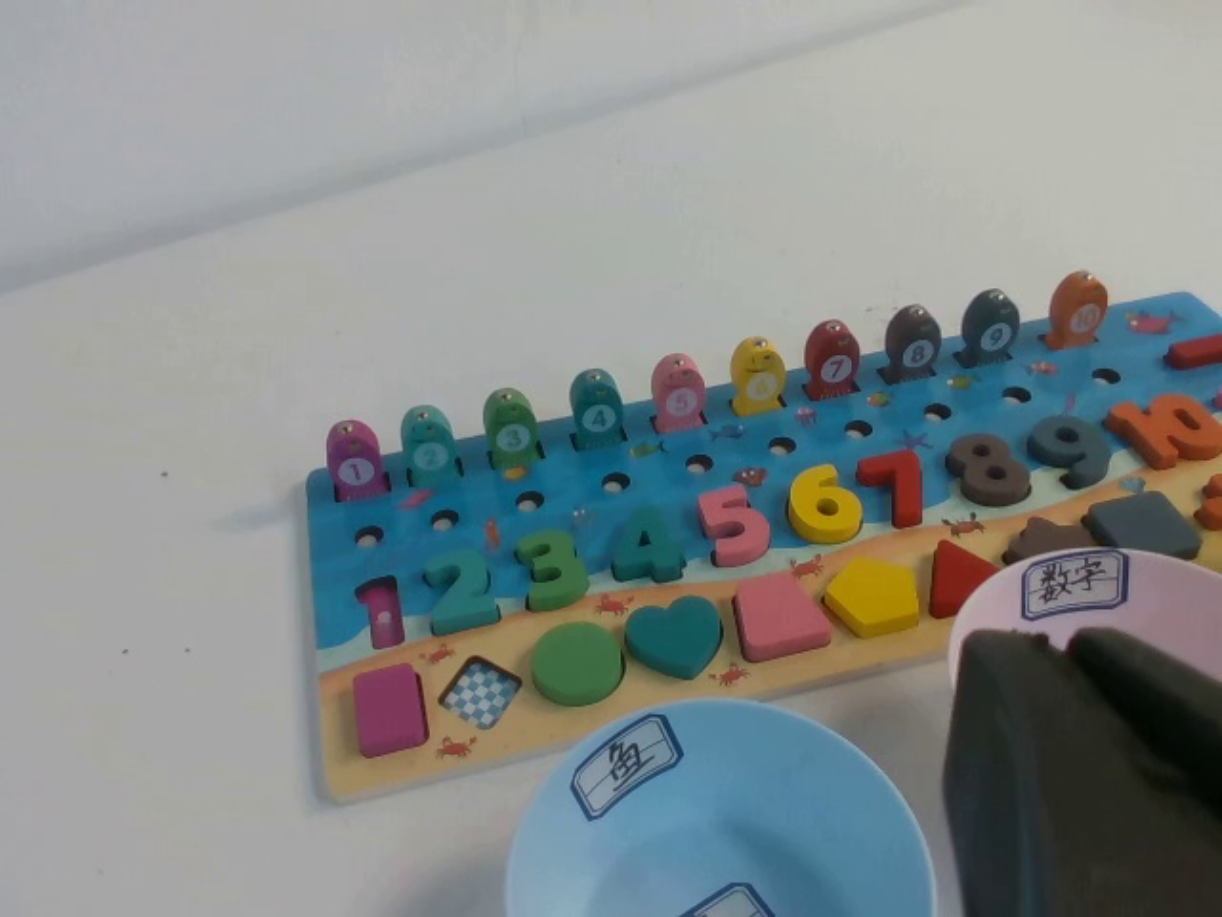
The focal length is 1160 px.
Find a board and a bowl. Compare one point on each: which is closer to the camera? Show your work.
Board: pixel (468, 707), depth ≈ 42.5 cm
Bowl: pixel (697, 807), depth ≈ 38.0 cm
Comparison: 38.0 < 42.5
Closer to the camera: bowl
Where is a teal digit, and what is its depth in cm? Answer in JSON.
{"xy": [464, 610], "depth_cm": 45.0}
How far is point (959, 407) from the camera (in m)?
0.543
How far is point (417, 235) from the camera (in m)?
0.713
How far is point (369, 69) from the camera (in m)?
0.733
